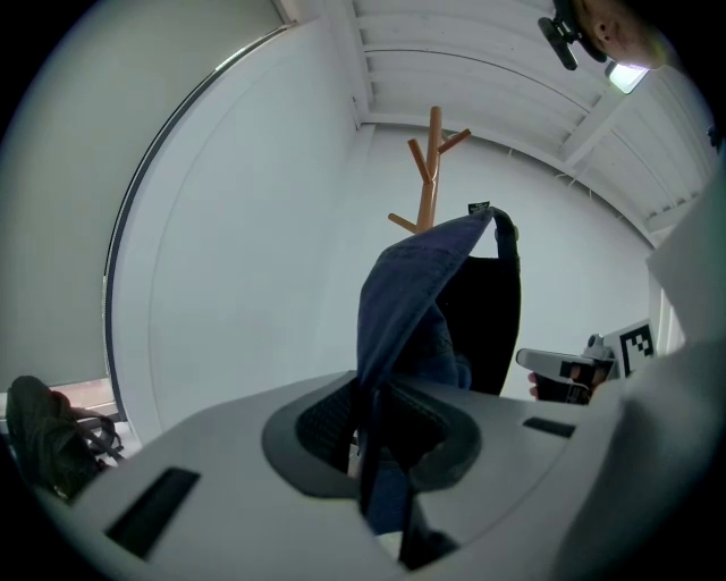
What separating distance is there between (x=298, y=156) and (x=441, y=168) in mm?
1163

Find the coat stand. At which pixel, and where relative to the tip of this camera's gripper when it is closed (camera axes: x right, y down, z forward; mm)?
(429, 183), offset (125, -273, 195)

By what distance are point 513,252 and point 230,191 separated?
0.763 metres

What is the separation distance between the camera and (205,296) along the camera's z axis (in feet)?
1.514

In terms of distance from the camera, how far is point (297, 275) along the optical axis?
1.011 metres

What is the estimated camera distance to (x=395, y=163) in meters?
1.276

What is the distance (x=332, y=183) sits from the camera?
1.161m

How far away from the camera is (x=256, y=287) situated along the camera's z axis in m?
0.698

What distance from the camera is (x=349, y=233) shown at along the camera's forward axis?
4.110 feet

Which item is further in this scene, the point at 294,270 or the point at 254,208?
the point at 294,270

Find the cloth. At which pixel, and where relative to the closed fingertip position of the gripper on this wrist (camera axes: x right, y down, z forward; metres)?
(420, 305), offset (0.020, -0.046, -0.028)

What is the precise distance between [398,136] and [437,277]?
6.354ft

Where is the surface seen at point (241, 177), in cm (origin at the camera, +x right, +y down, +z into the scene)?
(-45.2, -41.3, 47.8)

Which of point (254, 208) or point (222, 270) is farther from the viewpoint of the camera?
point (254, 208)

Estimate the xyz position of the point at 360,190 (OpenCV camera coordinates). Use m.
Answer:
(-0.035, -0.826, 1.290)

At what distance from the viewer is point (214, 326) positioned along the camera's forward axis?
1.664ft

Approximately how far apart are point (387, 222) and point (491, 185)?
0.996 m

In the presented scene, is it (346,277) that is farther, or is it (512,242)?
(346,277)

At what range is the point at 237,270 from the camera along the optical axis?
0.582 metres
